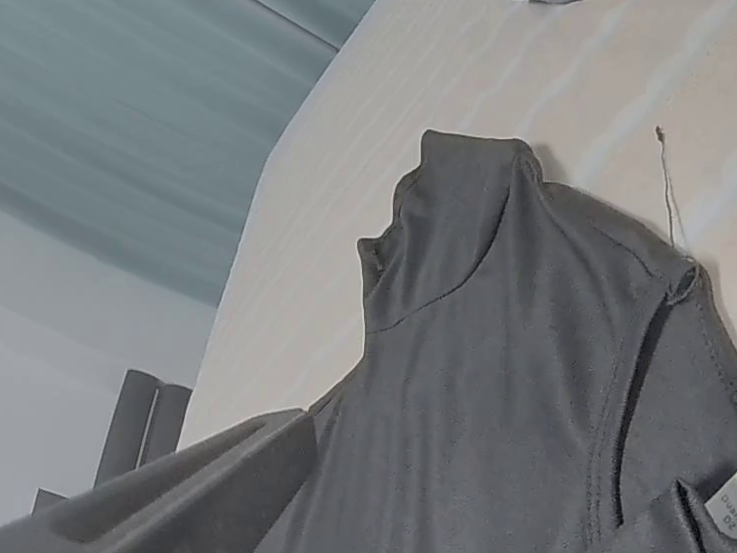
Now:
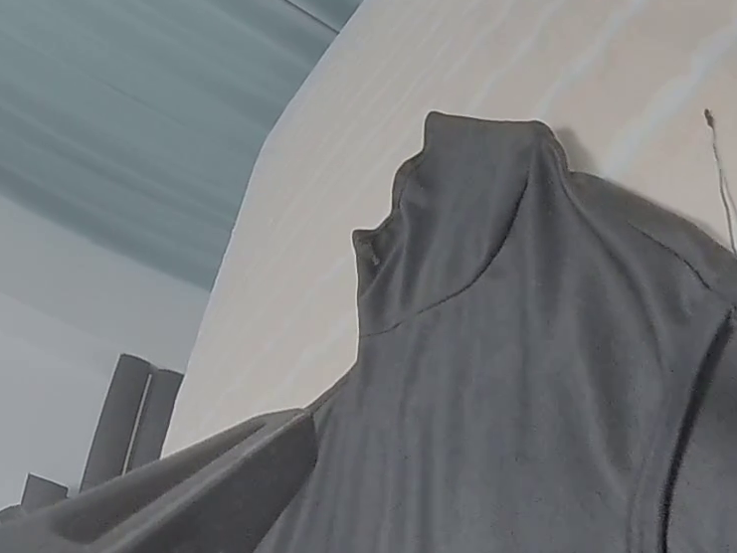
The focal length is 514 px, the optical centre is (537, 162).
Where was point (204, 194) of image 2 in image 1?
[208, 210]
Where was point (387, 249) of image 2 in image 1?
[389, 255]
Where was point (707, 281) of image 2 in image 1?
[650, 270]
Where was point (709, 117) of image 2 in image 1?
[660, 133]
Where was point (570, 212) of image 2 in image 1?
[544, 217]
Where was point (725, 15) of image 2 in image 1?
[677, 43]
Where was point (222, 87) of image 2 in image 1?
[225, 105]
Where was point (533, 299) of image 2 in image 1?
[515, 292]
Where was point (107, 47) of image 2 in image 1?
[112, 67]
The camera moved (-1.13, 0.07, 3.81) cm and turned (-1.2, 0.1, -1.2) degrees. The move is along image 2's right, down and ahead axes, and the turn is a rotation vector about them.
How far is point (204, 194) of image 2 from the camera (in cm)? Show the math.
Same point in image 1: (208, 210)
Lens distortion: too large to triangulate
Estimated depth ≈ 193.0 cm
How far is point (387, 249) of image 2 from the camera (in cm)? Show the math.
Same point in image 1: (389, 255)
Lens distortion: small
With the camera's turn undone = (389, 255) rotated by (1.2, -0.1, 1.2) degrees = (387, 241)
Shift in y = 241 - 249 = -8 px, too small to triangulate
Estimated depth ≈ 34.2 cm
